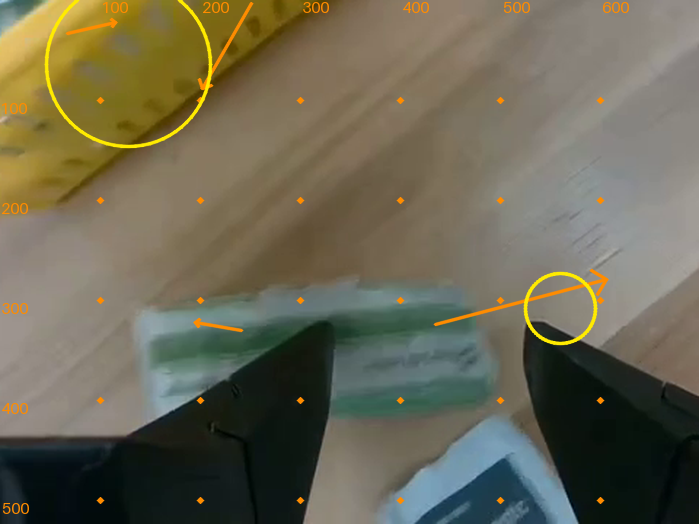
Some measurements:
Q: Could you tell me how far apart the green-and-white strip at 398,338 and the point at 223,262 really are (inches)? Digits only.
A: 1.8
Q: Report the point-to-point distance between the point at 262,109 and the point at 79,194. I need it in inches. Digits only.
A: 2.0
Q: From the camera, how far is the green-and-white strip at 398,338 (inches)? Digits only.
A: 4.4
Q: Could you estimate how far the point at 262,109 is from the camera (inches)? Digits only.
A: 4.6
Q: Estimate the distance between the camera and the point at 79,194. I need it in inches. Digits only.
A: 4.8
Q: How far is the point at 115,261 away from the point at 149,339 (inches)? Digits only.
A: 0.8
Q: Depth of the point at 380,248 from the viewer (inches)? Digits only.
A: 4.5
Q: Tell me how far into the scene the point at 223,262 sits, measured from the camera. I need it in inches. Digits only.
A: 4.6
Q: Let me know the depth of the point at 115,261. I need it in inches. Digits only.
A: 4.7
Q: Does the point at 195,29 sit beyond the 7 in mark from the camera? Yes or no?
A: No
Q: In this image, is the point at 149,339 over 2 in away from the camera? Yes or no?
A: Yes
